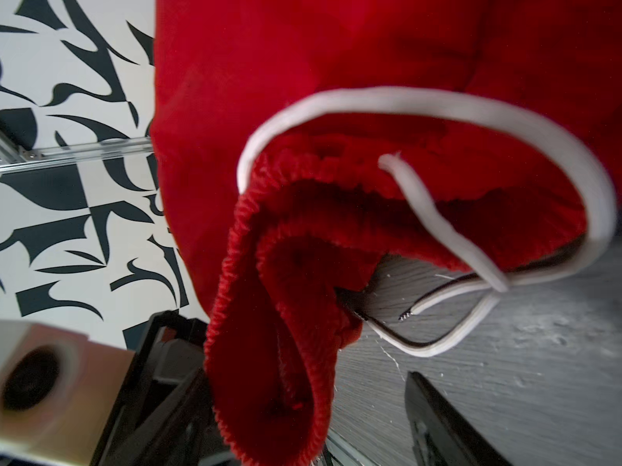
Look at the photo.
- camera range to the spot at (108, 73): 59 cm.
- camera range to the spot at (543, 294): 10 cm.
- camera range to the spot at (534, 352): 10 cm.
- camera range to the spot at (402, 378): 19 cm.
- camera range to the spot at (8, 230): 63 cm.
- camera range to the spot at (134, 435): 7 cm.
